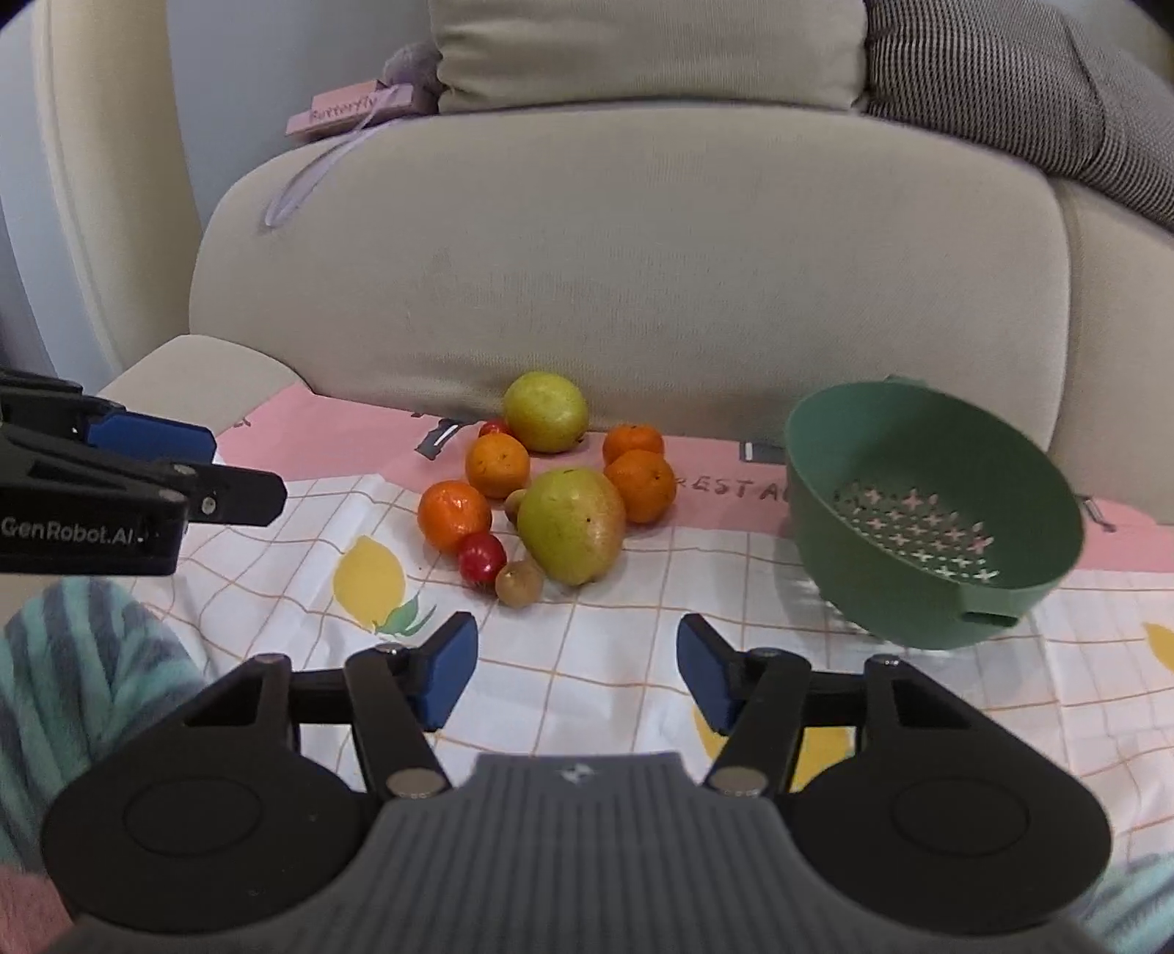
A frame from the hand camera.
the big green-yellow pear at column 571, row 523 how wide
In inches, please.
~2.5 inches
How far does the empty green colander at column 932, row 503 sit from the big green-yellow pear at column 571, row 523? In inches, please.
~10.7 inches
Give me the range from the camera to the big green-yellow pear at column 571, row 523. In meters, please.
~0.308 meters
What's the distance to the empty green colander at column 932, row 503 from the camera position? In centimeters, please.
~34.8 centimeters
